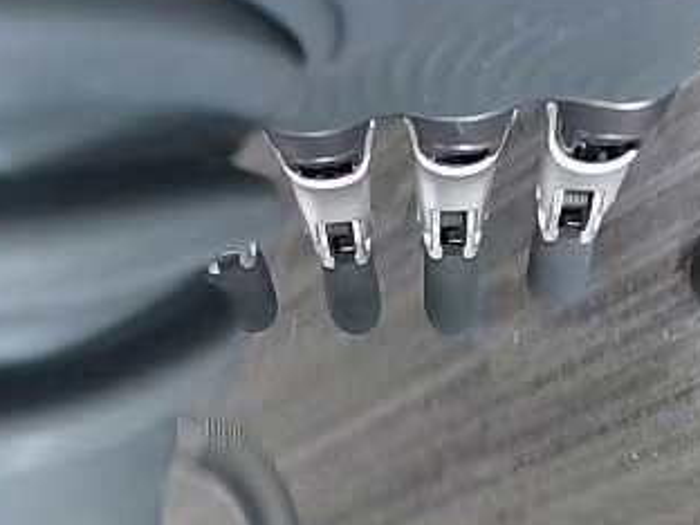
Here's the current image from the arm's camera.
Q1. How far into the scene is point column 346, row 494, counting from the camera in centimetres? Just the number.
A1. 72.6

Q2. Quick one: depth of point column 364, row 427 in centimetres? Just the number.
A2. 70.2

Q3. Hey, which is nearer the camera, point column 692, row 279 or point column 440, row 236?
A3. point column 440, row 236

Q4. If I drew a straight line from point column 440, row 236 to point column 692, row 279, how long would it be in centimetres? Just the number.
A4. 44.7

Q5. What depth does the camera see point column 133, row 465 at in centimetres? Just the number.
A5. 6.2

